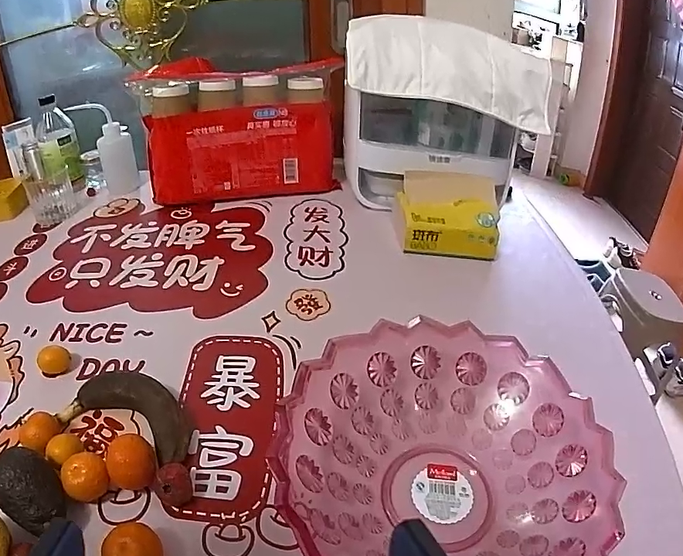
Depth to the spot at x=205, y=302, please. Use inches. No need to be exact. Digits only.

21

Please report the distance between the lens and the spot at x=487, y=381. Use inches. No need to be exact. Digits only.

16

Let me know the depth of the spot at x=317, y=315. Use inches. No need to be exact. Digits only.

20

Which object lies further away from the lens, the spot at x=99, y=220 or the spot at x=605, y=359?

spot at x=99, y=220

Determine whether the spot at x=462, y=274 or the spot at x=325, y=435 is closer to the camera.

spot at x=325, y=435

